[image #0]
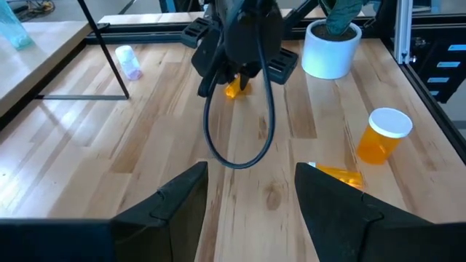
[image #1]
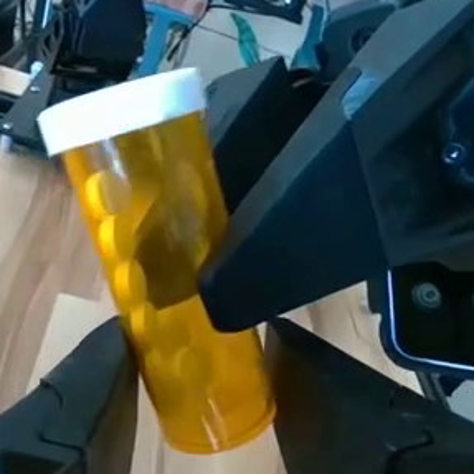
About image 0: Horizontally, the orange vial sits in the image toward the right.
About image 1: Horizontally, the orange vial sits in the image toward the left.
